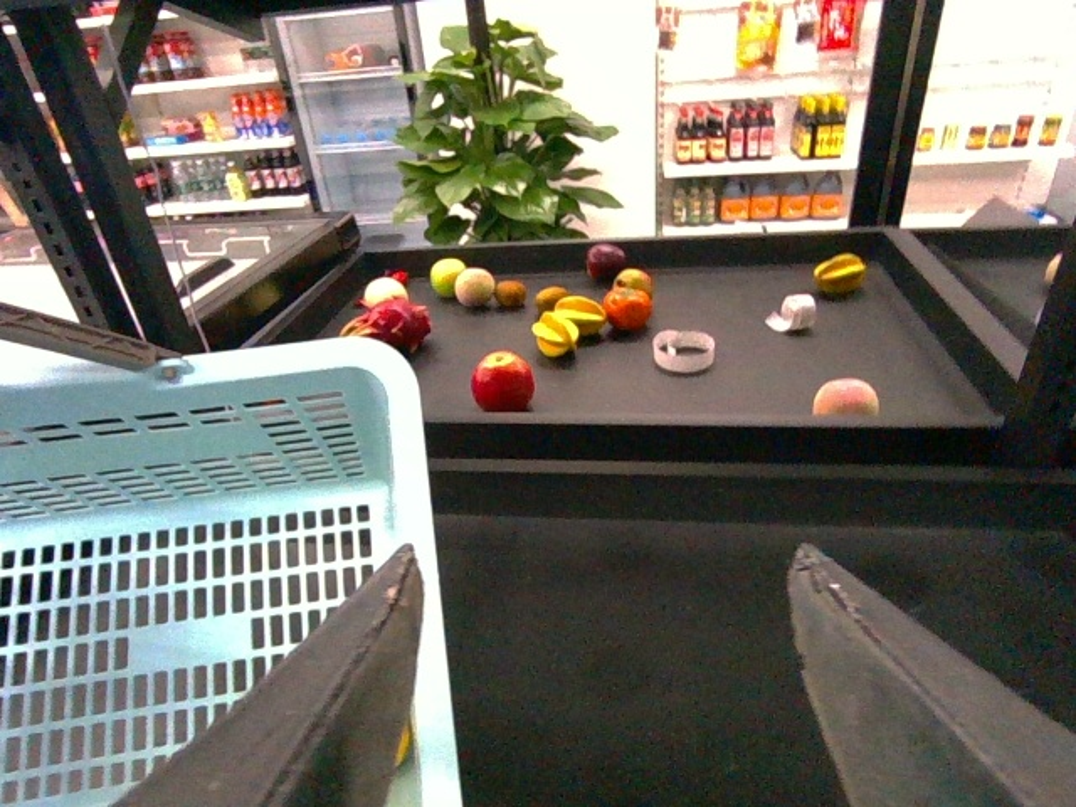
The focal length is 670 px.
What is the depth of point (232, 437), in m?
0.41
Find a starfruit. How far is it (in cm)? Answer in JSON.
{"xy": [839, 271], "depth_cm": 124.1}
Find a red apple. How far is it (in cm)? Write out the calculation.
Position in the image: (501, 380)
Endpoints: (471, 380), (533, 380)
Apparent span = 533 - 471 = 62 px
True span ≈ 9.2 cm
Distance from the camera = focal length * true span / apparent span = 670 * 9.2 / 62 = 99.4 cm
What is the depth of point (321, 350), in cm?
36.3
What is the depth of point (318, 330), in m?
1.33
